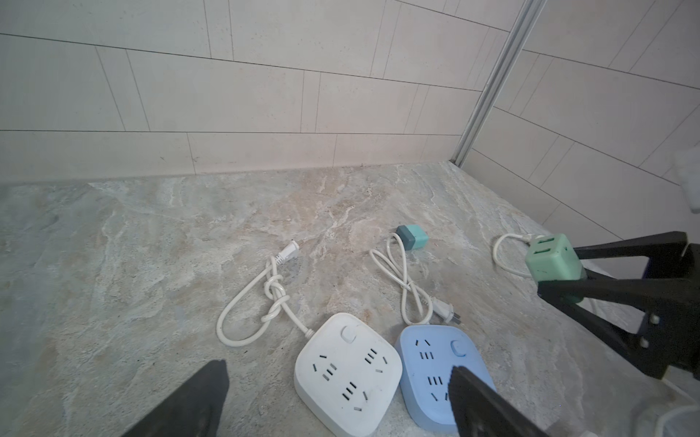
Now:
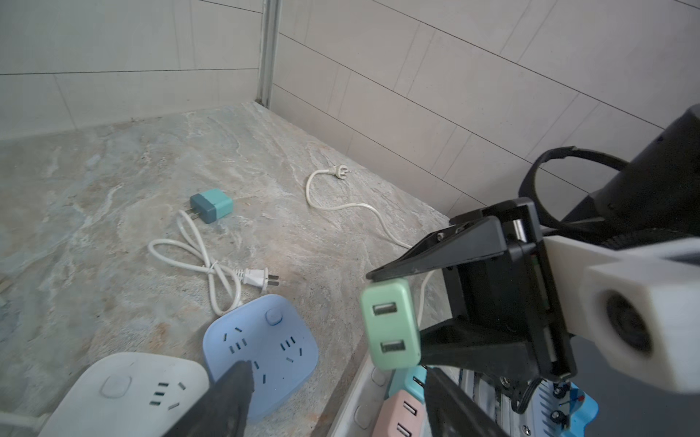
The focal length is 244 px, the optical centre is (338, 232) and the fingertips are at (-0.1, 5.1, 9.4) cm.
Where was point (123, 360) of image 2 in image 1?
[352, 320]
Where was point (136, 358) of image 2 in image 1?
[359, 324]
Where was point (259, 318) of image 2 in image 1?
[446, 343]
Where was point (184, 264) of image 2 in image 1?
[390, 274]
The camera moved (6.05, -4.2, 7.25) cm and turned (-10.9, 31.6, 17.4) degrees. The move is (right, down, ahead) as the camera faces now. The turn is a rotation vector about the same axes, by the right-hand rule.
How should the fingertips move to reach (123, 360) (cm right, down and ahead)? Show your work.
In image 1: (352, 320)
Lens distortion: small
Without the rotation = (352, 320) rotated by (10.9, -31.6, -17.4) degrees = (233, 289)
Parallax in x = 233 - 123 = 110 px
Pixels from centre = 233 - 338 = -105 px
Depth = (focal length * move right - pixels from centre * move ahead) / parallax = (244 * 6.05 - (-105) * 7.25) / 110 = (1476.2 - (-761.25)) / 110 = 2237.45 / 110 = 20.3 cm
Right of the camera ≈ -17.9 cm
Down from the camera ≈ 10.0 cm
From the fingertips = (right, down, depth) - fingertips = (-17.9, 10.0, 20.3) - (-0.1, 5.1, 9.4) = (-17.8, 4.9, 10.9) cm
Is that point where the fingertips would close? no
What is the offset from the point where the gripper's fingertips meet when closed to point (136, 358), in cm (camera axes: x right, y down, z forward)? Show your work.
In image 1: (359, 324)
Lens distortion: small
Without the rotation = (359, 324) rotated by (10.9, -31.6, -17.4) degrees = (242, 289)
Parallax in x = 242 - 136 = 106 px
Pixels from centre = 242 - 338 = -96 px
Depth = (focal length * move right - pixels from centre * move ahead) / parallax = (244 * 6.05 - (-96) * 7.25) / 106 = (1476.2 - (-696)) / 106 = 2172.2 / 106 = 20.5 cm
Right of the camera ≈ -16.9 cm
Down from the camera ≈ 10.0 cm
From the fingertips = (right, down, depth) - fingertips = (-16.9, 10.0, 20.5) - (-0.1, 5.1, 9.4) = (-16.8, 4.9, 11.1) cm
Is that point where the fingertips would close? no
